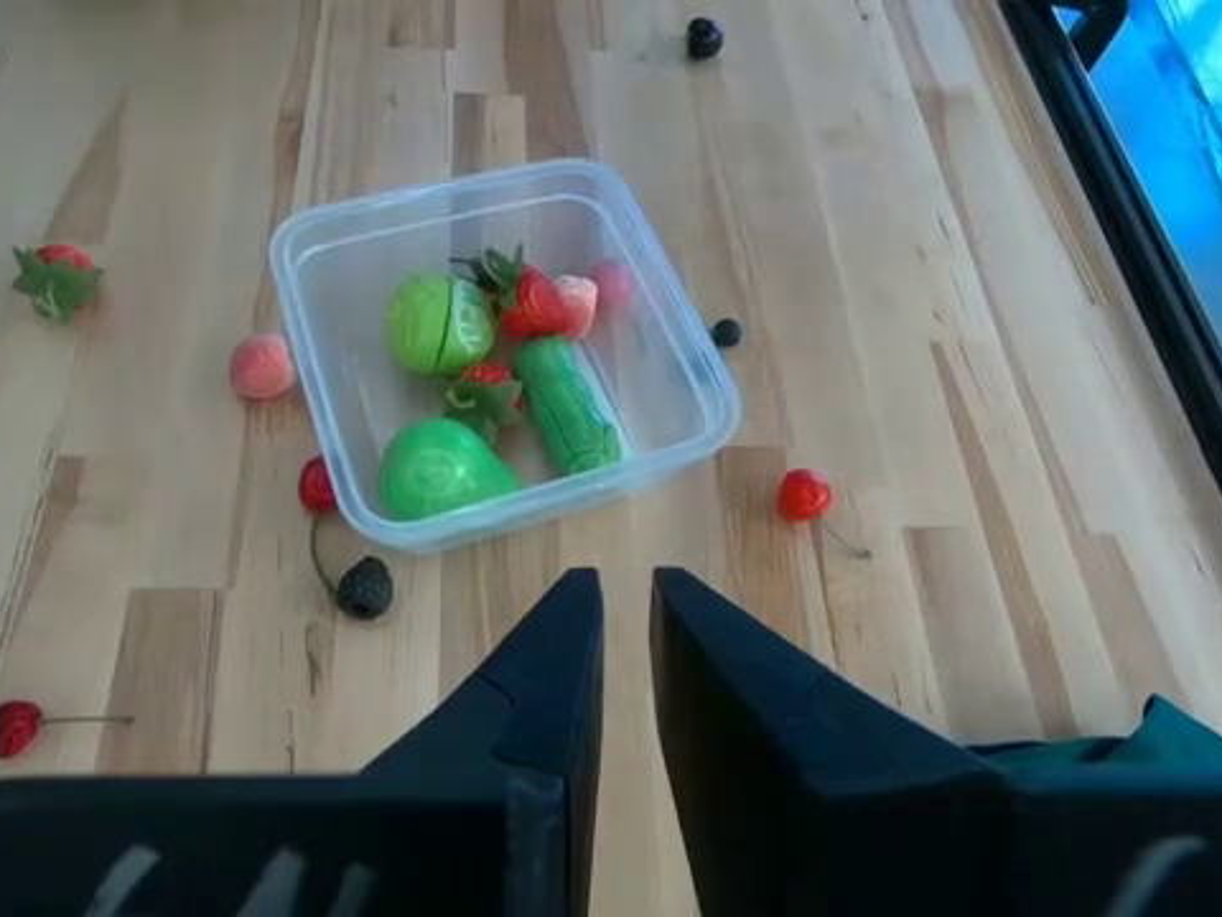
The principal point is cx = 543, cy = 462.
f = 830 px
(1) Estimate where the red cherry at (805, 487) is relative to the camera in 3D, returning x, y, z in cm with axes x right, y up, z backward.
Solution: (12.1, -1.2, -39.1)
